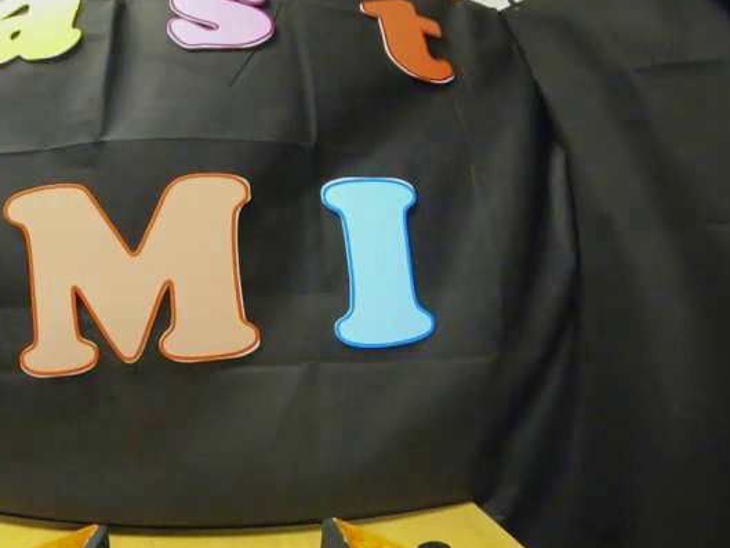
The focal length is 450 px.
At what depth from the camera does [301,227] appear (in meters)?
0.567

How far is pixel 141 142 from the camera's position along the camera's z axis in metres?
0.491

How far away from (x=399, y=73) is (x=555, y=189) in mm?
350

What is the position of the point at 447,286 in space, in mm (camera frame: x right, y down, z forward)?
(125, 18, 655)

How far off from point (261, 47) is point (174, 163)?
265 mm

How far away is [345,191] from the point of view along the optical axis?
1.960 feet

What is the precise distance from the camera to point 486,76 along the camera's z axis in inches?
29.57

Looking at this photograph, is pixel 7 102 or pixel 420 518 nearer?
pixel 7 102

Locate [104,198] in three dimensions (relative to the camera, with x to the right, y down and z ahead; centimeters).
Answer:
(-30.8, -11.8, 46.6)

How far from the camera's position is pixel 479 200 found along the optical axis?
2.274 ft

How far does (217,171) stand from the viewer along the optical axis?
0.526 meters

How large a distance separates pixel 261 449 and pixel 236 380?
4.51 inches

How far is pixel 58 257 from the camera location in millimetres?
437

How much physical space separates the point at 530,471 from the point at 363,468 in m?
0.350

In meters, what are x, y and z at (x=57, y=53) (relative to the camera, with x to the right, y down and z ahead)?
(-0.397, -0.401, 0.460)

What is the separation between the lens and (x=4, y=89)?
1.383 feet

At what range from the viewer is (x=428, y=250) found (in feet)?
2.106

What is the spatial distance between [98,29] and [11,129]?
23.0 centimetres

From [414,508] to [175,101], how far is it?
76.4 cm

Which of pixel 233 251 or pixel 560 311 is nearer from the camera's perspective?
pixel 233 251
